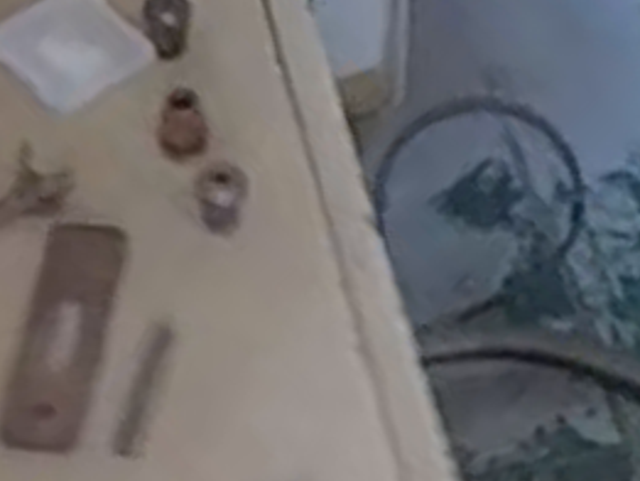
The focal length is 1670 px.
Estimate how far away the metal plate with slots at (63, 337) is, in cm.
64.3
